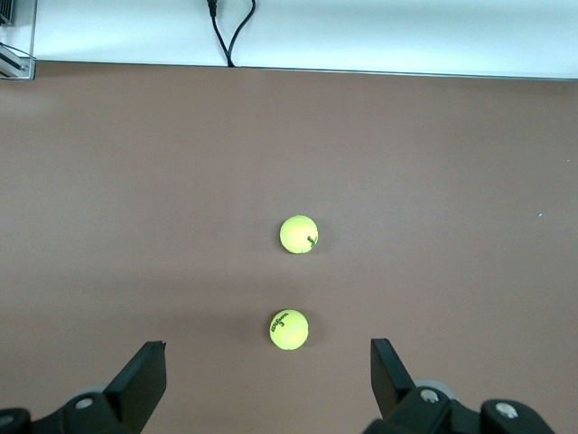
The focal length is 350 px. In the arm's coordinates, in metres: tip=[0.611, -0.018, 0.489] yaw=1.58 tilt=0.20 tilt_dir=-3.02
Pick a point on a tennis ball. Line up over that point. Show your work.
Tennis ball: pixel (290, 327)
Going straight down, the gripper lands at: (289, 271)
Offset right in the picture ≈ 0.002 m
Offset up in the picture ≈ -0.090 m
Picture right, in the arm's axes = (cos(yaw), sin(yaw)) = (cos(1.58), sin(1.58)) = (-0.009, 1.000)
Picture up, in the arm's axes = (-sin(yaw), cos(yaw)) = (-1.000, -0.009)
Move = offset right * picture right + offset up * picture up = 0.002 * (-0.009, 1.000) + (-0.090) * (-1.000, -0.009) = (0.090, 0.003) m
Goal = tip + move = (0.611, -0.018) + (0.090, 0.003) = (0.701, -0.015) m
Distance to move = sqrt(0.090^2 + 0.003^2) = 0.090 m
Lined up before moving (within 0.02 m)? 0.090 >= 0.02, so no
